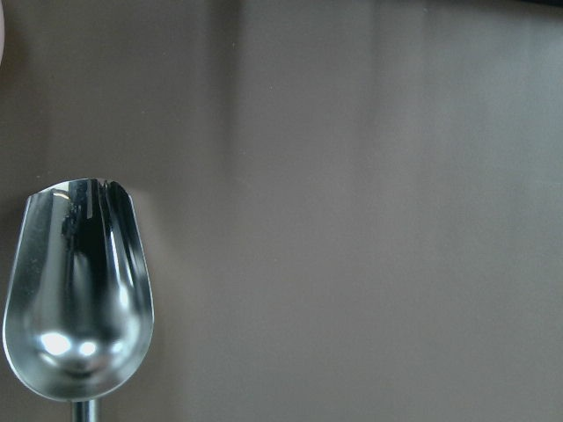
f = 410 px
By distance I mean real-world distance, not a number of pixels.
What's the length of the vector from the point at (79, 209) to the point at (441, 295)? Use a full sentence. The estimated distance from the point at (441, 295) to the point at (79, 209) is 28.0 centimetres.
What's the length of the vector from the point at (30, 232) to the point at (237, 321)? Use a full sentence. The estimated distance from the point at (237, 321) to the point at (30, 232) is 15.7 centimetres.
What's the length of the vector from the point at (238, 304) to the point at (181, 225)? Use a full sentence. The estimated distance from the point at (181, 225) to the point at (238, 304) is 7.4 centimetres.
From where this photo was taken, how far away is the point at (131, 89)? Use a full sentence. Measured from the camera, the point at (131, 89) is 29.4 centimetres away.
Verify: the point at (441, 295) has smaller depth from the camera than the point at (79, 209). no
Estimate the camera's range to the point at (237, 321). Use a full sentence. From where the picture was taken, the point at (237, 321) is about 31.3 centimetres away.
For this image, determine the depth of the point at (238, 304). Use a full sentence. In this image, the depth of the point at (238, 304) is roughly 31.2 centimetres.
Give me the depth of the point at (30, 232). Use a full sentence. The camera is separated from the point at (30, 232) by 27.1 centimetres.
